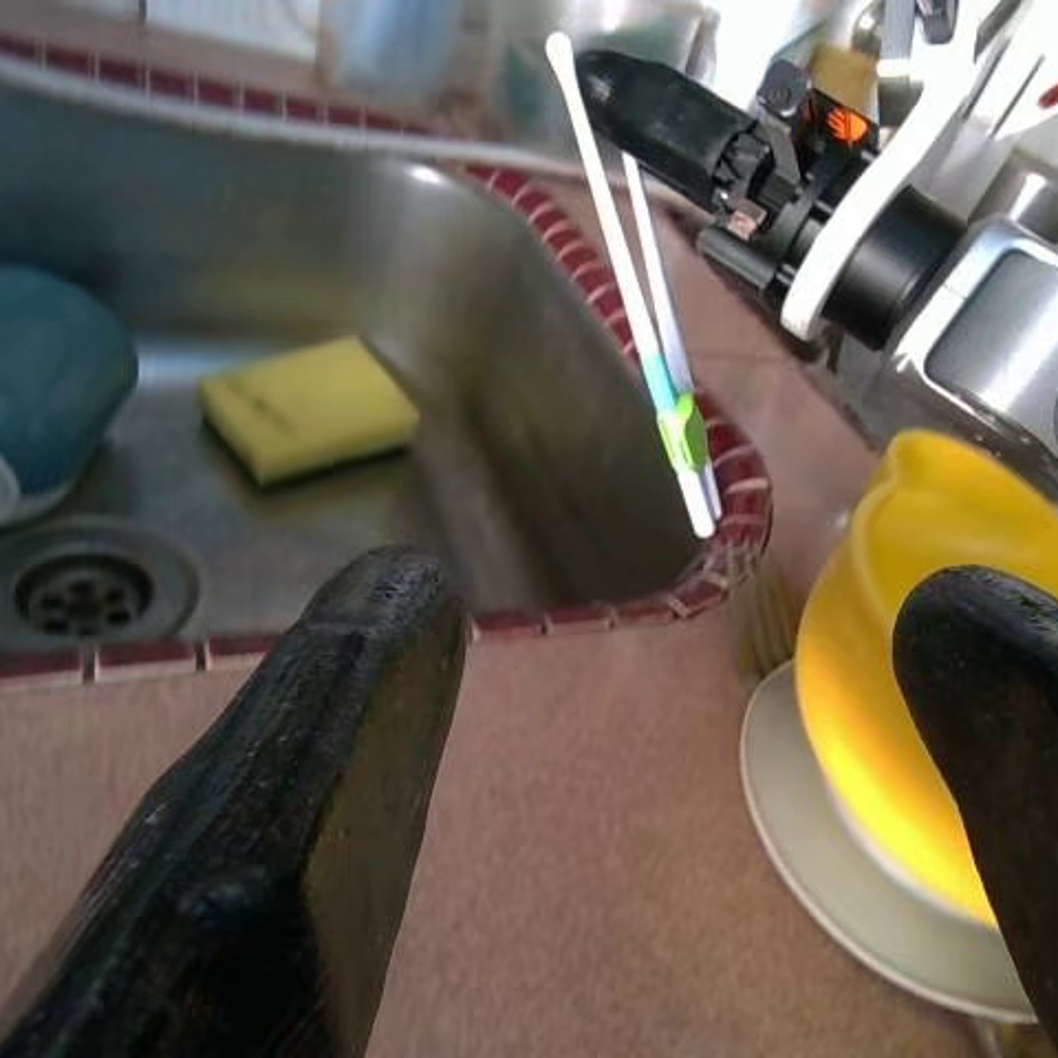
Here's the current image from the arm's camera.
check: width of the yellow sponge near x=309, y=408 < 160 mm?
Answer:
Yes
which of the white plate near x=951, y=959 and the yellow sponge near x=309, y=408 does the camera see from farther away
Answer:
yellow sponge
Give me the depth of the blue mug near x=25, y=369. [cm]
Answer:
34.9
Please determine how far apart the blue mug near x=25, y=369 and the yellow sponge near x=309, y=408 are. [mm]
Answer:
129
